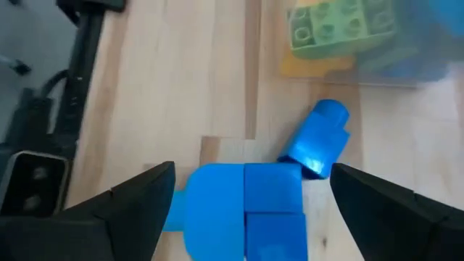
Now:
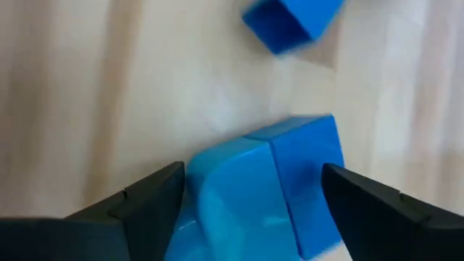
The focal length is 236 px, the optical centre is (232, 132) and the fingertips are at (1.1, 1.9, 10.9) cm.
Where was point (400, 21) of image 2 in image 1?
[430, 121]
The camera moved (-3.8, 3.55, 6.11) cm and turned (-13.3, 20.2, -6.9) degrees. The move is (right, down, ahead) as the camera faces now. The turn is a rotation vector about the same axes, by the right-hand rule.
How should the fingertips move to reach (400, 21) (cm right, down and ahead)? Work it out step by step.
Same point in image 1: (430, 121)
Lens distortion: small
Corrected for the turn = (430, 121) rotated by (13.3, -20.2, 6.9) degrees = (323, 87)
Parallax in x = 323 − 400 = -77 px
Pixels from centre = 323 − 232 = 91 px
Depth = (focal length × move right − pixels from centre × move ahead) ÷ parallax = (236 × (-3.8) − 91 × 6.11) ÷ (-77) = (-896.8 − 556.01) ÷ (-77) = -1452.81 ÷ (-77) = 18.9 cm
Right of the camera ≈ 13.7 cm
Down from the camera ≈ -8.9 cm
Offset = (right, down, depth) − fingertips = (13.7, -8.9, 18.9) − (1.1, 1.9, 10.9) = (12.6, -10.8, 8.0) cm
Would the fingertips close on that exact spot? no
